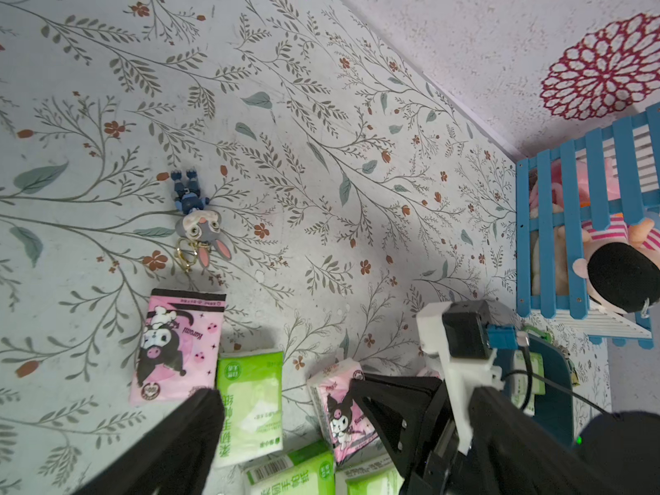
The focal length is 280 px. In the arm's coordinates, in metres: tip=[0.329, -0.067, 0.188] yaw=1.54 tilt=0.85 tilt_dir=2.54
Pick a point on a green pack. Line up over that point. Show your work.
Green pack: pixel (247, 372)
Where the gripper would land: (244, 344)
Offset right in the image ≈ -0.002 m
Offset up in the image ≈ -0.017 m
Image right, in the arm's axes = (cos(yaw), sin(yaw)) = (cos(1.54), sin(1.54)) = (0.031, 1.000)
Image up, in the arm's axes = (-sin(yaw), cos(yaw)) = (-1.000, 0.031)
Move = offset right × image right + offset up × image up = -0.002 × (0.031, 1.000) + (-0.017) × (-1.000, 0.031) = (0.017, -0.003) m
Target = tip + move = (0.329, -0.067) + (0.017, -0.003) = (0.346, -0.070) m
Length of the move = √(0.017² + (-0.003)²) = 0.017 m
Lined up to begin with (within 0.02 m)? 0.017 < 0.02, so yes
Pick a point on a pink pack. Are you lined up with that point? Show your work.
Pink pack: pixel (181, 332)
Where the gripper would land: (244, 344)
Offset right in the image ≈ -0.051 m
Offset up in the image ≈ 0.014 m
Image right, in the arm's axes = (cos(yaw), sin(yaw)) = (cos(1.54), sin(1.54)) = (0.031, 1.000)
Image up, in the arm's axes = (-sin(yaw), cos(yaw)) = (-1.000, 0.031)
Move = offset right × image right + offset up × image up = -0.051 × (0.031, 1.000) + 0.014 × (-1.000, 0.031) = (-0.016, -0.051) m
Target = tip + move = (0.329, -0.067) + (-0.016, -0.051) = (0.313, -0.118) m
Length of the move = √((-0.016)² + (-0.051)²) = 0.053 m
Lined up (within 0.02 m)? 0.053 ≥ 0.02, so no
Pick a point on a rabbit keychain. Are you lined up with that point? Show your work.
Rabbit keychain: pixel (198, 229)
Where the gripper would land: (244, 344)
Offset right in the image ≈ -0.048 m
Offset up in the image ≈ 0.089 m
Image right, in the arm's axes = (cos(yaw), sin(yaw)) = (cos(1.54), sin(1.54)) = (0.031, 1.000)
Image up, in the arm's axes = (-sin(yaw), cos(yaw)) = (-1.000, 0.031)
Move = offset right × image right + offset up × image up = -0.048 × (0.031, 1.000) + 0.089 × (-1.000, 0.031) = (-0.090, -0.045) m
Target = tip + move = (0.329, -0.067) + (-0.090, -0.045) = (0.239, -0.112) m
Length of the move = √((-0.090)² + (-0.045)²) = 0.101 m
Lined up (within 0.02 m)? 0.101 ≥ 0.02, so no
